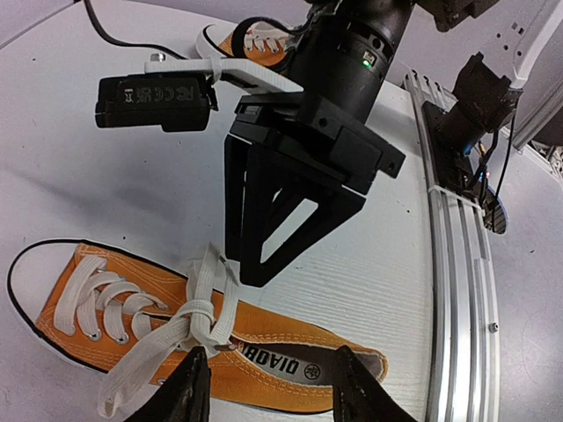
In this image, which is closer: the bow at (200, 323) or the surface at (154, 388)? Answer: the bow at (200, 323)
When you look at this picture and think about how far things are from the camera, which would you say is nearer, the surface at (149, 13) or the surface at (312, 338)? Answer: the surface at (312, 338)
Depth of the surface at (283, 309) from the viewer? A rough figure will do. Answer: 22 cm
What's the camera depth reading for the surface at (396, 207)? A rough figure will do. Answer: 32 cm
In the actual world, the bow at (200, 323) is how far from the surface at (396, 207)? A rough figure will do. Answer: 26 cm
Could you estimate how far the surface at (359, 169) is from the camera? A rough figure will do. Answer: 14 cm
